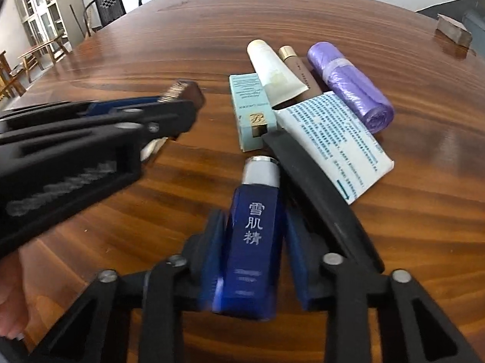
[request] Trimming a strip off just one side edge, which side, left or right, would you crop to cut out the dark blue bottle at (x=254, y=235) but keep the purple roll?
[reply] left
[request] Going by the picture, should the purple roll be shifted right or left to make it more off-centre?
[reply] right
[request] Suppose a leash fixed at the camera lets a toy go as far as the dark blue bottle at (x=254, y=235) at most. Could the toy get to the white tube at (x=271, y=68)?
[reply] no
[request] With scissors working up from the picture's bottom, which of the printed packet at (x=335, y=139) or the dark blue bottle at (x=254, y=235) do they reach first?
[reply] the dark blue bottle
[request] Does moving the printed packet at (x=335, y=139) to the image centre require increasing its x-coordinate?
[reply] no
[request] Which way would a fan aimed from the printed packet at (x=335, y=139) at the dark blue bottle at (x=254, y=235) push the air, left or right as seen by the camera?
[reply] left
